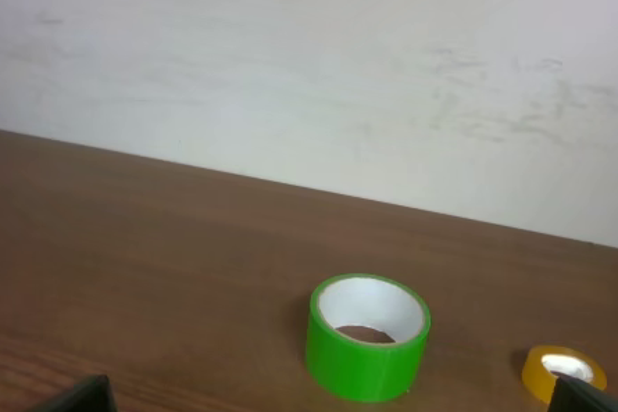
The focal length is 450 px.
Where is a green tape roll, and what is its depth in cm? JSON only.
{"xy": [365, 371], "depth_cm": 30.5}
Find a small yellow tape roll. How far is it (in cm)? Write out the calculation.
Position in the image: (552, 358)
Edges: (522, 374), (604, 374)
Span in the image = 604 - 522 = 82 px
Actual span: about 6.2 cm
Distance = focal length * actual span / span in the image = 450 * 6.2 / 82 = 34.0 cm
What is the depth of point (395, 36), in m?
0.540
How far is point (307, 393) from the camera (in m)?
0.320
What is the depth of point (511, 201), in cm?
60.0
